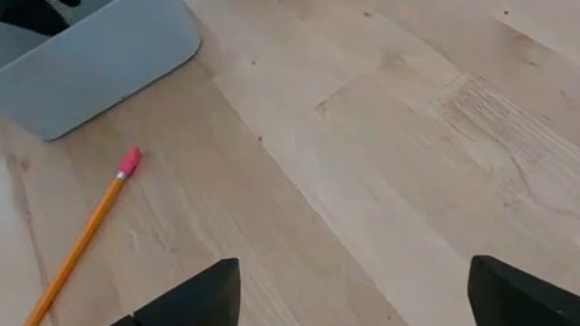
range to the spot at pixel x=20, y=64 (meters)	0.364
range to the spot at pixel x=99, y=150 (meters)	0.400
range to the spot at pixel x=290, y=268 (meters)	0.274
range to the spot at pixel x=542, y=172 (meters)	0.253
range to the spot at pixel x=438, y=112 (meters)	0.301
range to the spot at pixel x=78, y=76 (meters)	0.389
